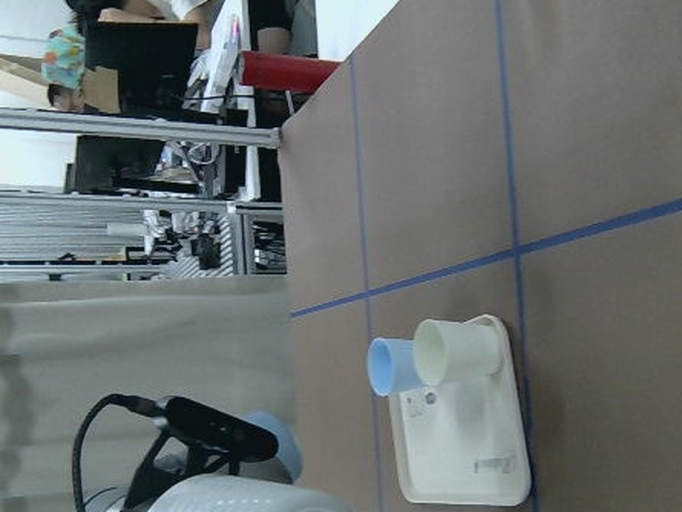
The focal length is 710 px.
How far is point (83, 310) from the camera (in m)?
1.920
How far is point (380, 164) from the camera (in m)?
1.087
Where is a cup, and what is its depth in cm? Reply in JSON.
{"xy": [451, 351], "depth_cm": 77.5}
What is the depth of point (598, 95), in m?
0.661
